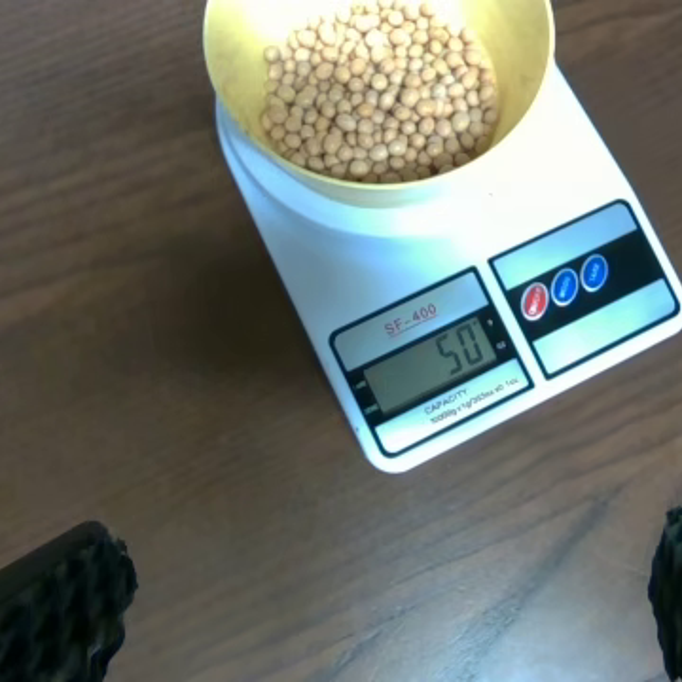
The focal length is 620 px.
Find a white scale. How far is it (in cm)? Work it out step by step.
Pixel: (468, 321)
Opposite edges: (293, 298), (603, 143)
Size in the image = sqrt((603 - 293)^2 + (298 - 143)^2) = 347 px
Physical size: about 15.0 cm
Depth = focal length * physical size / size in the image = 620 * 15.0 / 347 = 26.8 cm
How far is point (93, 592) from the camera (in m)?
0.087
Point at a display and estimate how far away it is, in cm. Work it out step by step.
Pixel: (451, 353)
Opposite edges: (373, 393), (485, 337)
Size in the image = sqrt((485 - 373)^2 + (393 - 337)^2) = 125 px
Physical size: about 5.1 cm
Depth = focal length * physical size / size in the image = 620 * 5.1 / 125 = 25.3 cm
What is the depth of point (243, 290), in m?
0.271
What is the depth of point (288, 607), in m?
0.242
